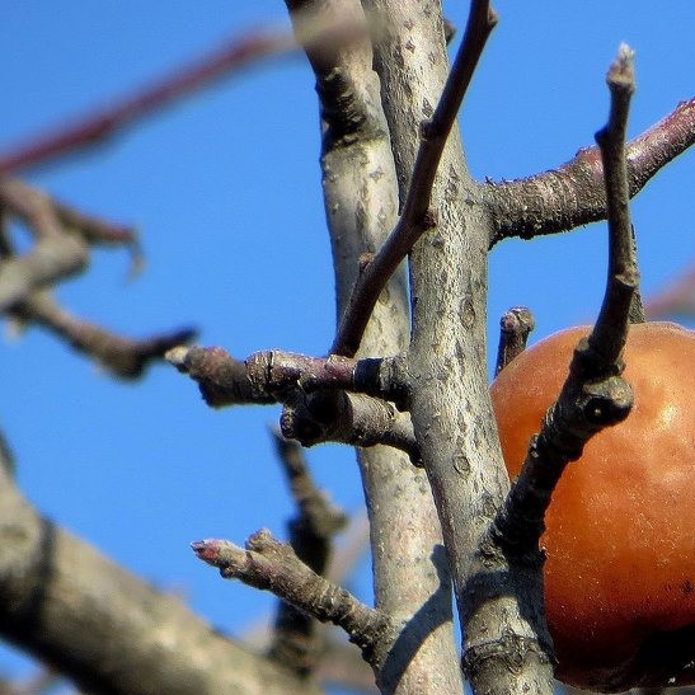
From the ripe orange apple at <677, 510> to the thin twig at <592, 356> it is 8 centimetres.
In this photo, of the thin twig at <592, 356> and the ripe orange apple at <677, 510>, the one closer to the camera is the thin twig.
